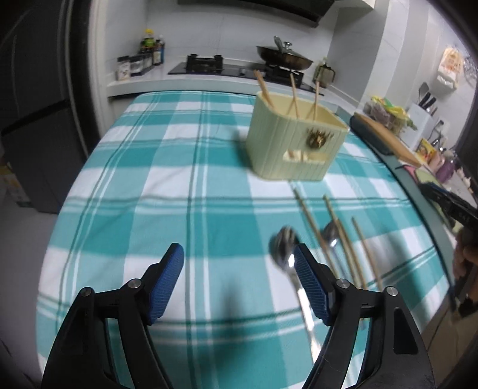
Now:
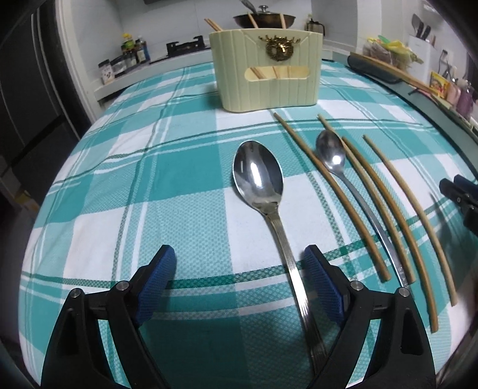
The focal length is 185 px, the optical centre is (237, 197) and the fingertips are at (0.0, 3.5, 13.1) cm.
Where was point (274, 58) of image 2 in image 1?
[309, 146]
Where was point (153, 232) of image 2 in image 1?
[218, 286]
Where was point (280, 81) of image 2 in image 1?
[305, 163]
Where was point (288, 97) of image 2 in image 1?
[305, 174]
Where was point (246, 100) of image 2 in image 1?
[276, 172]
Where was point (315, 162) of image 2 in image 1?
[319, 240]
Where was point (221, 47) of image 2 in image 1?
[275, 127]
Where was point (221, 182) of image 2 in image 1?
[262, 251]
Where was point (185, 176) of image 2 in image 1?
[235, 242]
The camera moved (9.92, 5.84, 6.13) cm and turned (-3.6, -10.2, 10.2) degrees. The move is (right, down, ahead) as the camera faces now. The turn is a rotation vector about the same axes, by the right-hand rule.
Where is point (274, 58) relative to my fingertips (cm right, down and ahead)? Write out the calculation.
Match in image 1: (309, 146)
Lens distortion: large, but it mostly cancels out here
Corrected for the turn = (309, 146) rotated by (3.6, 10.2, -10.2) degrees = (339, 112)
Shift in x = 339 - 274 = 65 px
Pixels from centre = 339 - 237 = 102 px
Depth = (focal length · move right - pixels from centre · move ahead) / shift = (185 · 9.92 - 102 · 6.13) / 65 = (1835.2 - 625.26) / 65 = 1209.94 / 65 = 18.6 cm
Right of the camera ≈ 4.9 cm
Down from the camera ≈ -18.1 cm
Offset = (right, down, depth) - fingertips = (4.9, -18.1, 18.6) - (0.0, 3.5, 13.1) = (4.9, -21.6, 5.5) cm
Would closing now pinch that exact spot? no
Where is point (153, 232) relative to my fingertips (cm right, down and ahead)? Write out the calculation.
Match in image 1: (218, 286)
Lens distortion: too large to triangulate
Depth by eye ≈ 13.8 cm
Right of the camera ≈ -6.8 cm
Down from the camera ≈ 2.8 cm
Offset = (right, down, depth) - fingertips = (-6.8, 2.8, 13.8) - (0.0, 3.5, 13.1) = (-6.8, -0.7, 0.7) cm
Would closing now pinch that exact spot? no
